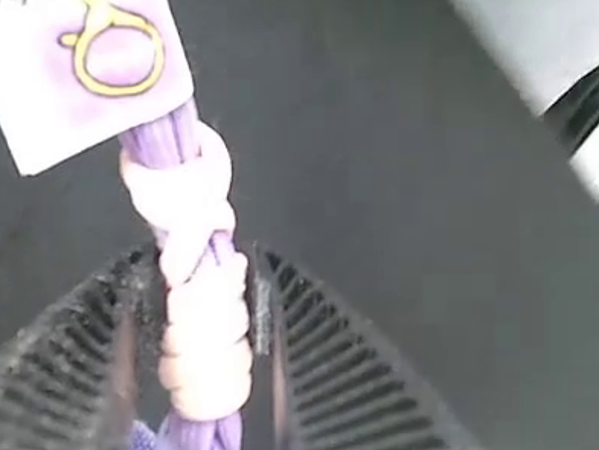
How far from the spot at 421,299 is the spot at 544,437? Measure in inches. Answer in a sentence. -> It's about 3.3 in.
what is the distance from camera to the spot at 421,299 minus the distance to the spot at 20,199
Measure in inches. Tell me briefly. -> 2.5 in farther.
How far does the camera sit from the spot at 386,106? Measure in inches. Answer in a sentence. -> It's about 12.4 in away.
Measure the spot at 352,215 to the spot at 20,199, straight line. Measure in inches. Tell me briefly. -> 5.4 in or so.
